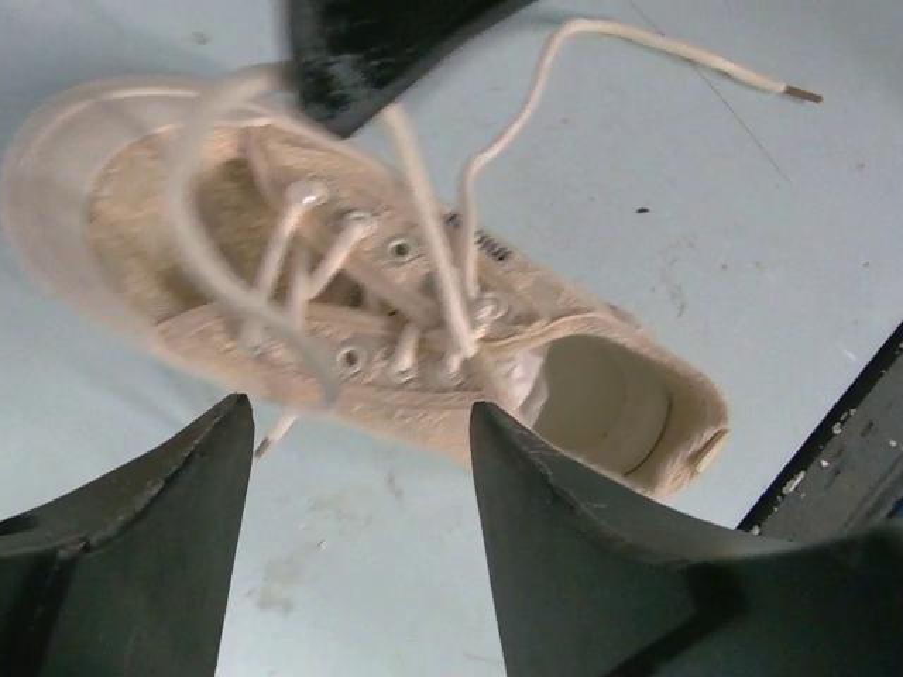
With y growing downward, would a filter keeping objects whose y is greater than the y of the shoe @ (179, 191) keep the thin dark scratch @ (707, 81)?
Options: no | yes
=> no
Numbering them 1 and 2 from the left in this photo, which gets number 1, the shoe @ (179, 191) or the thin dark scratch @ (707, 81)?
Options: the thin dark scratch | the shoe
=> the shoe
If the shoe @ (179, 191) were pushed directly toward the centre of the photo, which way would it move in the image, left or right?
Options: left | right
=> right
From the camera's view, if the gripper moved a little rightward, would the space between it and the thin dark scratch @ (707, 81) get larger or smaller?
Options: larger | smaller
=> smaller
